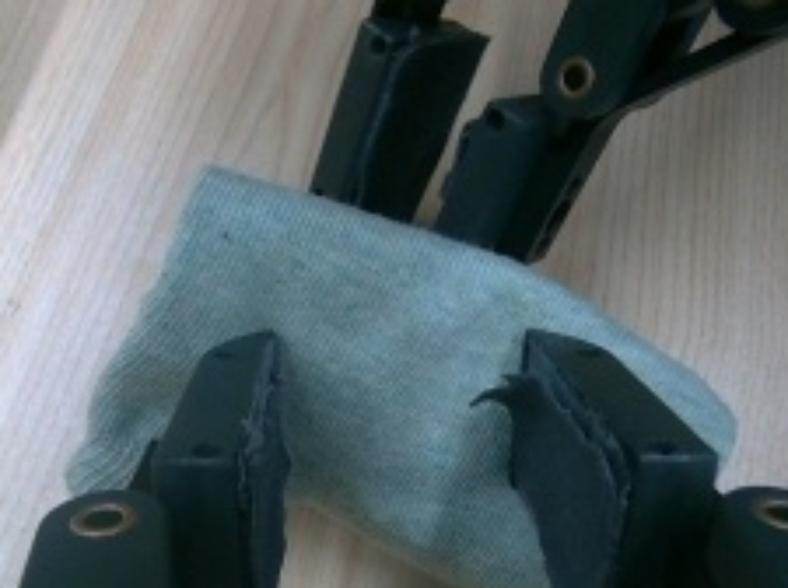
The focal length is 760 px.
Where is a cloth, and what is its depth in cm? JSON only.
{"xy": [401, 309], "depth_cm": 9.3}
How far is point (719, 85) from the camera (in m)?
0.16
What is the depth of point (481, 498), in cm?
9.8
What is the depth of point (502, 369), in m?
0.09
